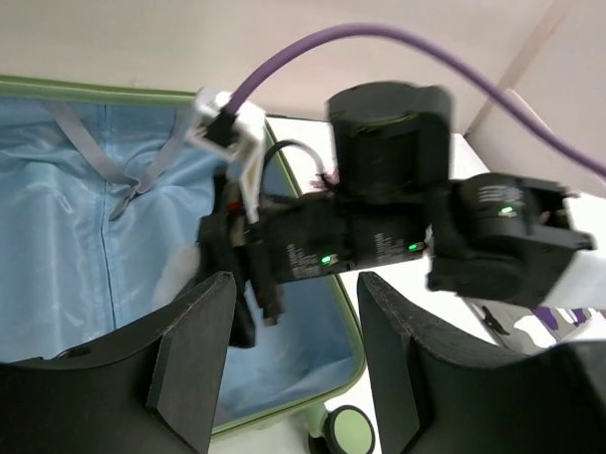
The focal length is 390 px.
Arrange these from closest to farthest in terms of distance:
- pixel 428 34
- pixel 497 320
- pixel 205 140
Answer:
1. pixel 205 140
2. pixel 497 320
3. pixel 428 34

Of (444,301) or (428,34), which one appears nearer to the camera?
(444,301)

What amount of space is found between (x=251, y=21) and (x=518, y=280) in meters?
0.581

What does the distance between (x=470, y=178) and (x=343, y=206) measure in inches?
3.32

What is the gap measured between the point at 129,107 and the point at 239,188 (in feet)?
1.088

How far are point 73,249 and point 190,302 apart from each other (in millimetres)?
404

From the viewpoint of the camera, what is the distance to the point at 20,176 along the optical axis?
1.513ft

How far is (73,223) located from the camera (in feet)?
1.509

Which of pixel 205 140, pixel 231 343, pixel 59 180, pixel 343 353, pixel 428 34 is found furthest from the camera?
pixel 428 34

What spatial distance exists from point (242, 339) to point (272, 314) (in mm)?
29

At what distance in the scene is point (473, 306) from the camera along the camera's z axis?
2.013 ft

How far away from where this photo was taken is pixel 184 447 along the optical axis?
0.091m

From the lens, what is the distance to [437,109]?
0.197 meters

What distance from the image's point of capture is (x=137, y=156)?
52.3 cm

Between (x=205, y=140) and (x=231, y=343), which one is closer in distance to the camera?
(x=205, y=140)

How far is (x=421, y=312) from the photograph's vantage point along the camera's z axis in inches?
3.91

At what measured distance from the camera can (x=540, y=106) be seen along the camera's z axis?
2.805ft

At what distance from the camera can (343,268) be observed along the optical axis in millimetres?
258

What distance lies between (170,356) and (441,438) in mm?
55

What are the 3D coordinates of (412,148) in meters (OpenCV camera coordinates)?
(0.059, -0.042, 0.209)

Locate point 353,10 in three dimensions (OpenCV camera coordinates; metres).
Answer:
(0.086, -0.371, 0.670)

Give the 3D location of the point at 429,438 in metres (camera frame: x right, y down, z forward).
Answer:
(0.022, 0.037, 0.067)
